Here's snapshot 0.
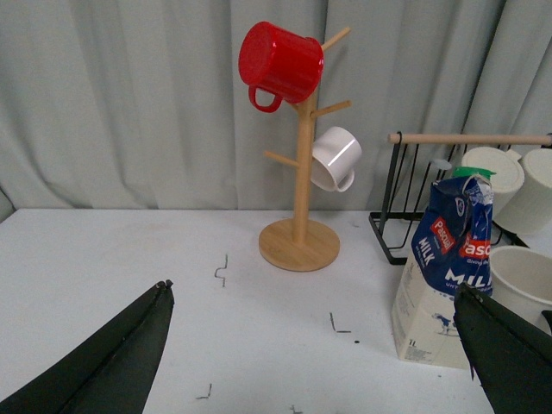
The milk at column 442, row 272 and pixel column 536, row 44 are 38.2 cm apart.
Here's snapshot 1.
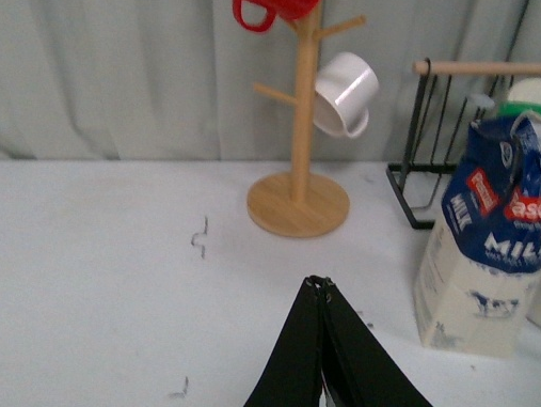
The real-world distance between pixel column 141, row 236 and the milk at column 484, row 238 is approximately 35.2 cm.
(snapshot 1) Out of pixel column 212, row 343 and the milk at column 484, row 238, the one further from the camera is pixel column 212, row 343.
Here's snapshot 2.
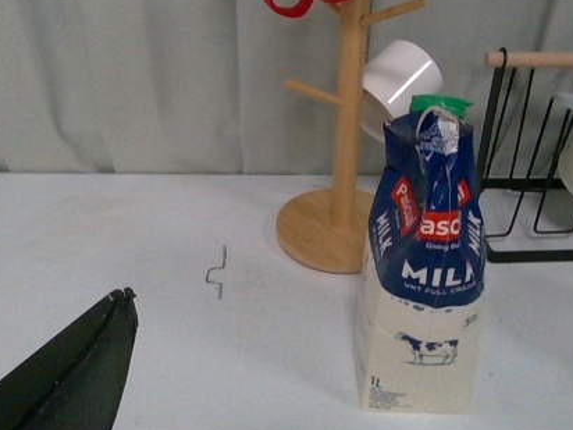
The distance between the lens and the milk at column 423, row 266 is 29.5 cm.
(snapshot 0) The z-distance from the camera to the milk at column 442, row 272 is 29.5 cm.
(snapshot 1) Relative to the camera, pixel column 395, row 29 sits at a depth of 47.9 cm.
